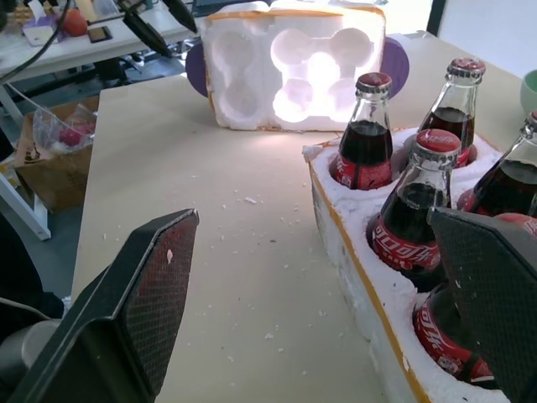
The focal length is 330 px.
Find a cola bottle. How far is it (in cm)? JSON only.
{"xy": [361, 165], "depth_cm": 28.1}
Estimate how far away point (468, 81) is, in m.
0.27
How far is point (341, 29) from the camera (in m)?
0.44
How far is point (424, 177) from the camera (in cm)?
20.9
